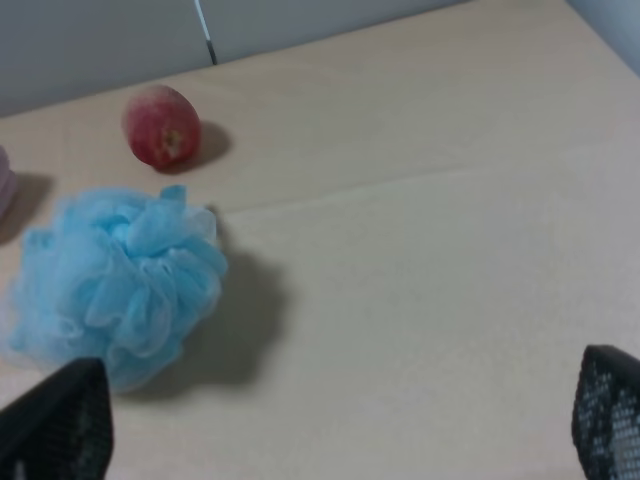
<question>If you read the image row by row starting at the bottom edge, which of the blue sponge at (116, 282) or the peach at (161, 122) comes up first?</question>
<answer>the blue sponge</answer>
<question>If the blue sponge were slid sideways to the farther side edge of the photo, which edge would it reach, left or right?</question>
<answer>right</answer>
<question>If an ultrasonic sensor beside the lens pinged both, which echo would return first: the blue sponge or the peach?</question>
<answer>the blue sponge</answer>
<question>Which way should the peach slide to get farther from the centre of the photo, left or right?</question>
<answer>left</answer>
